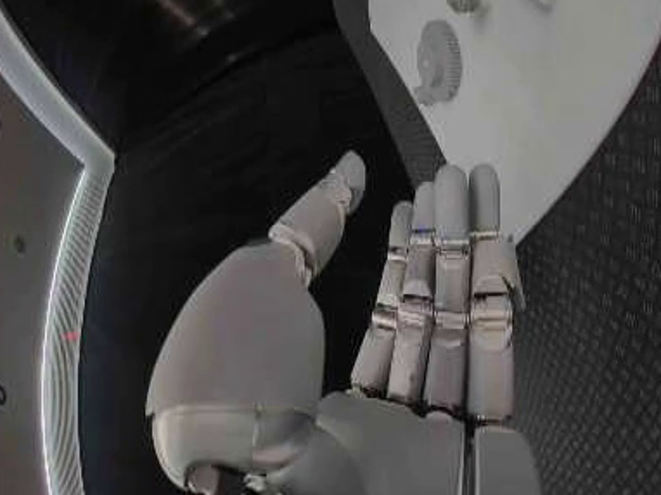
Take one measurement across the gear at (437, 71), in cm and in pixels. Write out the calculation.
True span ≈ 6.2 cm
Endpoints: (435, 102), (443, 19)
Apparent span = √((443 − 435)² + (102 − 19)²) = 83 px
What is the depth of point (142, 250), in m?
0.910
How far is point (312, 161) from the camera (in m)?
0.872
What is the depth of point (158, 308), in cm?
81.7
